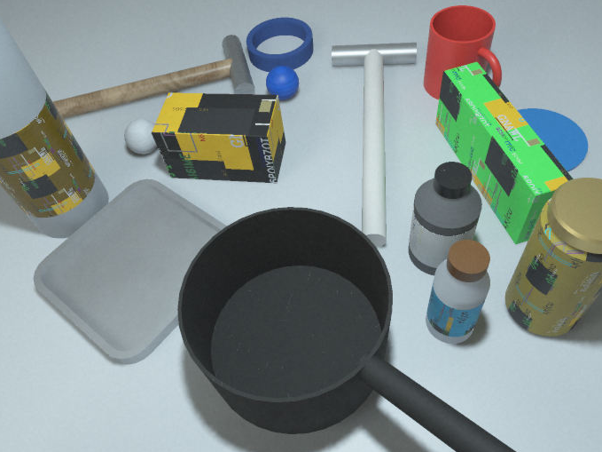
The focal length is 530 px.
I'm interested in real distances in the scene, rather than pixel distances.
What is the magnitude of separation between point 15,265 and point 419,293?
434 mm

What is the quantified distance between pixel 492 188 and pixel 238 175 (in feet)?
0.902

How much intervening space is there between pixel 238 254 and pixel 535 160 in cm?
28.6

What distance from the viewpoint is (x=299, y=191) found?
59.9cm

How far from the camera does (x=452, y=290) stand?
414mm

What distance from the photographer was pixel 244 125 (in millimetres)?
559

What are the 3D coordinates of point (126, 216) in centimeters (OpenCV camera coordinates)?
(-19.9, -1.1, 59.8)

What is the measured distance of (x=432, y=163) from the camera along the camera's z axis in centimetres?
60.3

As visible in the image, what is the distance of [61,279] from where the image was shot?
21.92 inches

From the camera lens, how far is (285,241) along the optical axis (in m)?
0.504

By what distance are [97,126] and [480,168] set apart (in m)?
0.485

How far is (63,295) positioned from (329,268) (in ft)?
0.909

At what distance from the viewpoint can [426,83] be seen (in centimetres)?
66.6

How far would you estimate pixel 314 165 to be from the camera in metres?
0.619

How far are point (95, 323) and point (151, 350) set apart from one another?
0.229ft

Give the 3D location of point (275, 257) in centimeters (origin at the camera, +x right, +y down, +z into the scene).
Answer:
(-2.5, 3.1, 52.3)

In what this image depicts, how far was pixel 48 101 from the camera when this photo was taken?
0.497m

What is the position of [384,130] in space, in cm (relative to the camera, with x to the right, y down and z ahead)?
(9.7, -11.2, 62.1)
